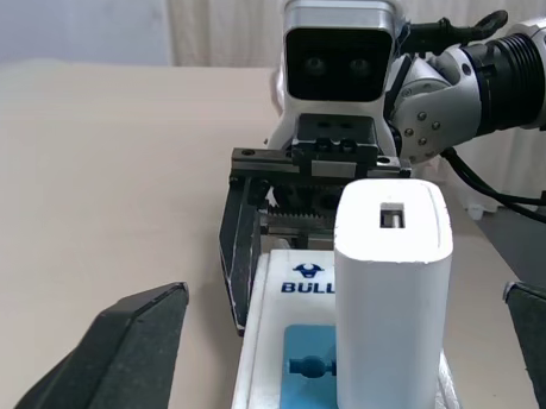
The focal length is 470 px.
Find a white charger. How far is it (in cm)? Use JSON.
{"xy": [391, 222], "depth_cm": 10.3}
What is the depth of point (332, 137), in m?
0.19
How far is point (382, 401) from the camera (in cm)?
10.6
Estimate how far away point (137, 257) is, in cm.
22.6
